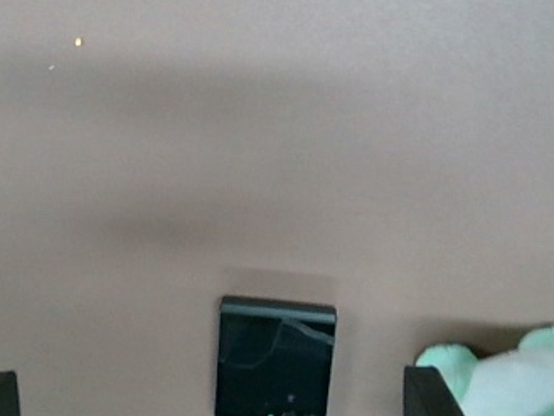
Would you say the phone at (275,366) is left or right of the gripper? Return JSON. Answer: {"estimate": "right"}
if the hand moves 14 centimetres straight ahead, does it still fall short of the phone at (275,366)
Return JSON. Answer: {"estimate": true}
